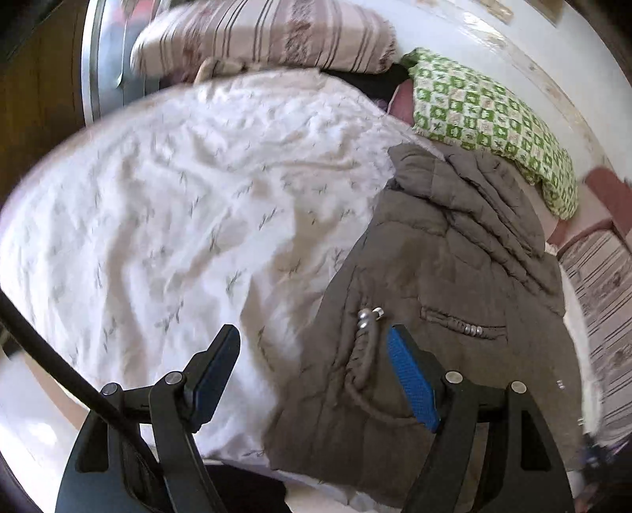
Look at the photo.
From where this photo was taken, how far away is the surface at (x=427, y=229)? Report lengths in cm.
26.5
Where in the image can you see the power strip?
Can't see any power strip.
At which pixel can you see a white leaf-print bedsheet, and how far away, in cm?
(x=189, y=220), 19.6 cm
